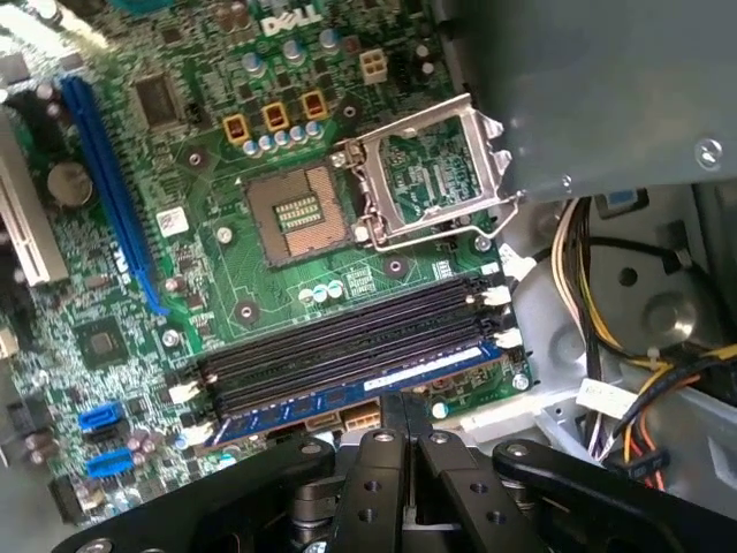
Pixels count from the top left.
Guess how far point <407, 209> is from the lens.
216mm
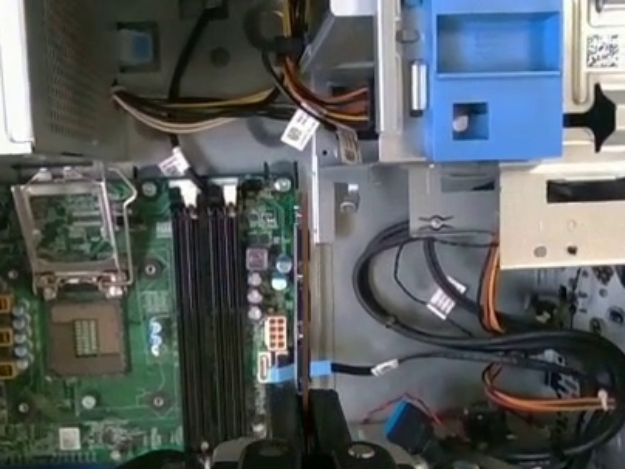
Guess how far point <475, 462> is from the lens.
115mm
